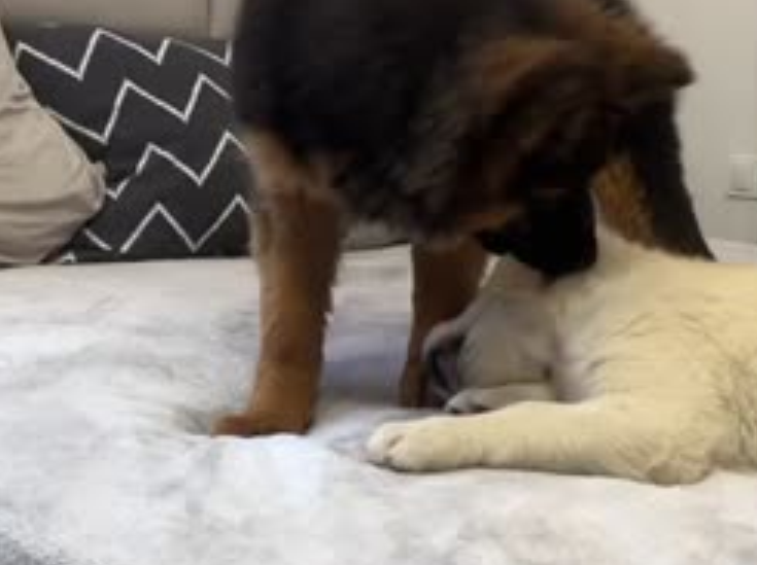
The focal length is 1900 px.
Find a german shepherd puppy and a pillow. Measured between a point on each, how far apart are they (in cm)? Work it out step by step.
German shepherd puppy: pixel (440, 118), depth ≈ 115.9 cm
Pillow: pixel (152, 140), depth ≈ 197.9 cm
Offset across the image ≈ 37.2 cm
Depth offset = 197.9 - 115.9 = 82.0 cm
Distance = sqrt(offset across the image^2 + depth offset^2) = sqrt(37.2^2 + 82.0^2) = 90.0 cm
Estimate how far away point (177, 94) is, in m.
2.026
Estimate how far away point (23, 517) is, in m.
1.056
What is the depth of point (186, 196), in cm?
196.3
